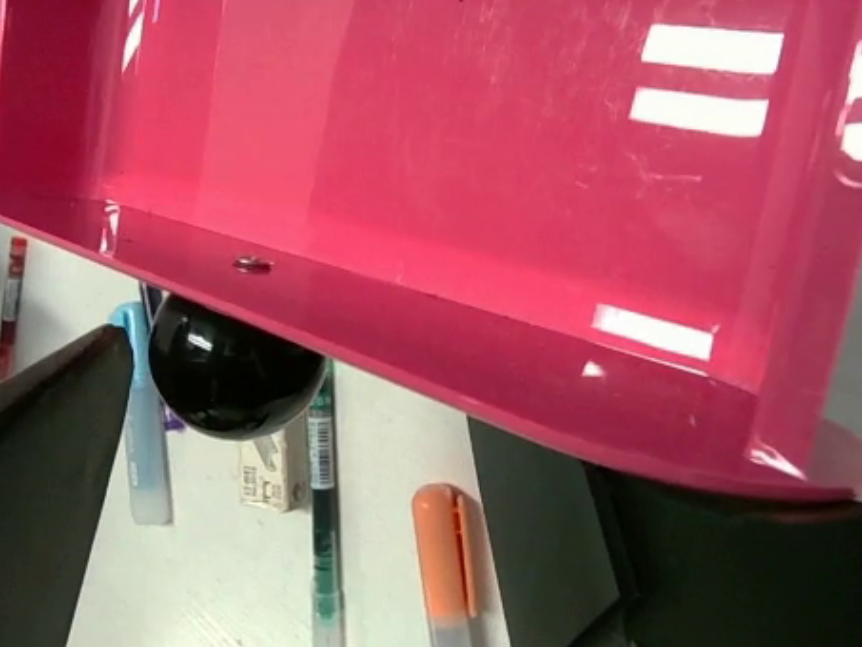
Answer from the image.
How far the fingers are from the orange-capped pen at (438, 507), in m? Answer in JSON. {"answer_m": 0.140}
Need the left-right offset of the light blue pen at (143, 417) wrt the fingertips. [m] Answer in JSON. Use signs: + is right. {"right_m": -0.092}
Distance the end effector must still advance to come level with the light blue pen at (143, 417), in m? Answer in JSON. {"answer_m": 0.104}
